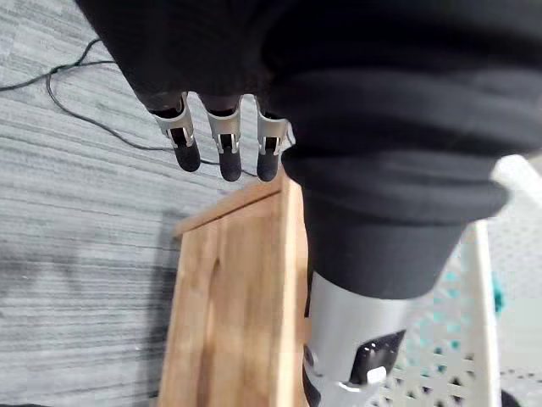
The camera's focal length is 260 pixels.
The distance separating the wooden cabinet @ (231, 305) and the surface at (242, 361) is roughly 6 centimetres.
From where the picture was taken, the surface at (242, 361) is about 26 centimetres away.
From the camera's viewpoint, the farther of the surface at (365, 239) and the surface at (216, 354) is the surface at (216, 354).
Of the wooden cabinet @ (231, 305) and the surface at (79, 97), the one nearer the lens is the wooden cabinet @ (231, 305).
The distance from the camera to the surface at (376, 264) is 6 centimetres.
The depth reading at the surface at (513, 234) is 28 centimetres.
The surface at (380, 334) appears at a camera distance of 7 centimetres.
